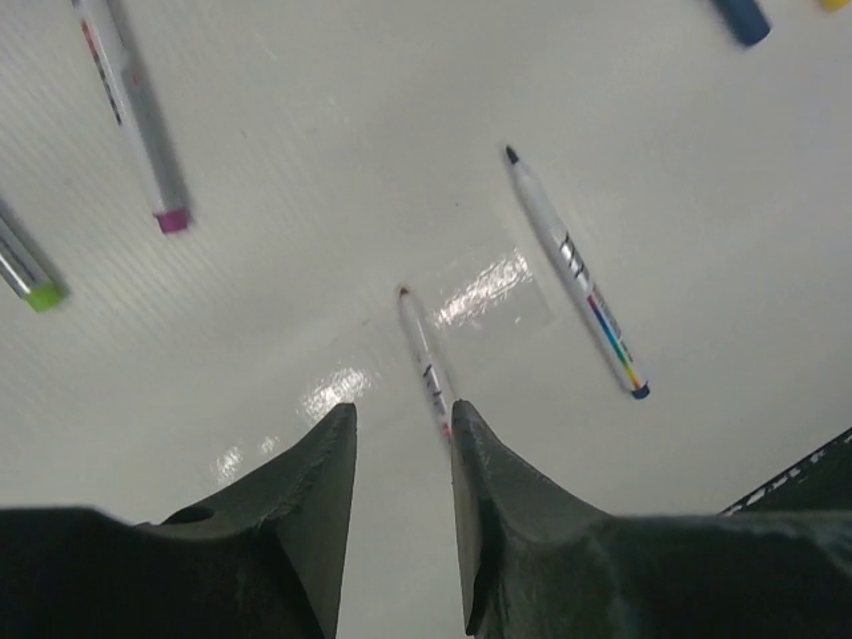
Need the left-right offset of the green cap wrt the fingertips. [centimeters] left: 12.7 cm
How far ahead of the fingertips is the green cap, measured along the gripper's pointing direction? [centimeters] 4.8 cm
